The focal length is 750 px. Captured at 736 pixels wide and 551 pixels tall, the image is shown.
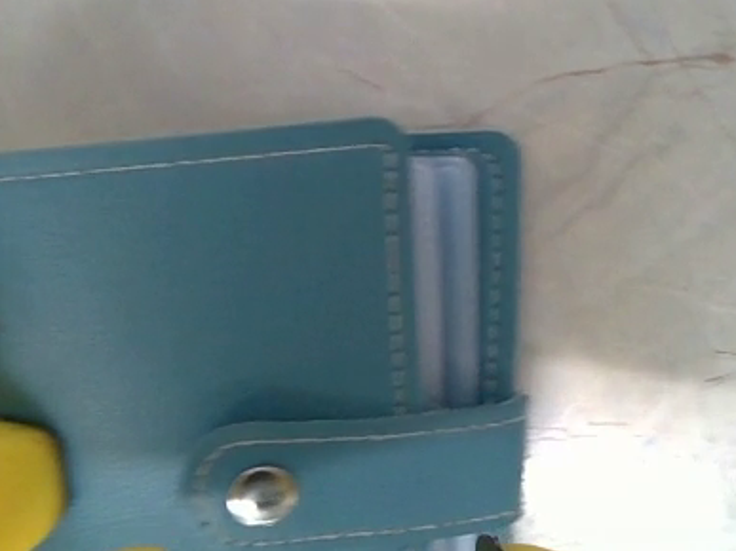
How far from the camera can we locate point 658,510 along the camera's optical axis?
0.422ft

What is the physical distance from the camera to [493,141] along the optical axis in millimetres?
115

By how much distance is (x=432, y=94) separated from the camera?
120 millimetres

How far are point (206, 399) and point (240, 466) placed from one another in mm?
11

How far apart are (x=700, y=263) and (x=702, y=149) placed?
1.7 cm

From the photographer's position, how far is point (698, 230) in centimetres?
11.7

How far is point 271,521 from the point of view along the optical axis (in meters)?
0.111

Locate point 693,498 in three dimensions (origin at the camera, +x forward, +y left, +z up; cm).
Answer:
(12.7, -5.4, -3.7)

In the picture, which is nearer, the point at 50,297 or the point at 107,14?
the point at 50,297

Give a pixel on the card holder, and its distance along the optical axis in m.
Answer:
(191, 282), 0.105 m

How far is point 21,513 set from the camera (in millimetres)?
104

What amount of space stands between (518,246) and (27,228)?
7.1 centimetres

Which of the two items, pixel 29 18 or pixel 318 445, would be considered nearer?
pixel 318 445

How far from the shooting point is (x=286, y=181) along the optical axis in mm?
102

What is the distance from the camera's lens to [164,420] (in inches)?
4.34

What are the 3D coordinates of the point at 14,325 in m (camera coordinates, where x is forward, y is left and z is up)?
(0.105, 0.052, -0.007)
